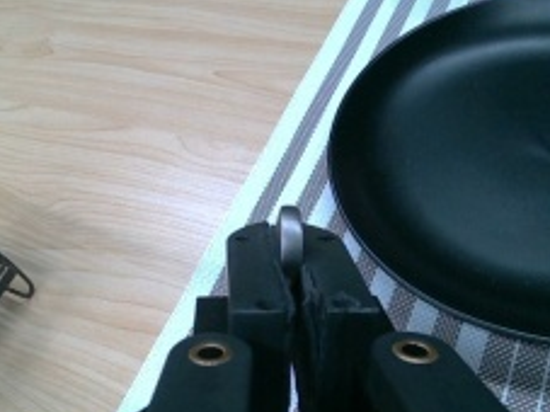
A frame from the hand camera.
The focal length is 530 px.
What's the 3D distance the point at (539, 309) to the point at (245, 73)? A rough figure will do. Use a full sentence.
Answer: The straight-line distance between the point at (539, 309) and the point at (245, 73) is 241 mm.
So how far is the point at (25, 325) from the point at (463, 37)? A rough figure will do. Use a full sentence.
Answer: From the point at (25, 325) to the point at (463, 37) it is 306 mm.
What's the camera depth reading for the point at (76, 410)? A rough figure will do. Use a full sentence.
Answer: The camera depth at the point at (76, 410) is 258 mm.
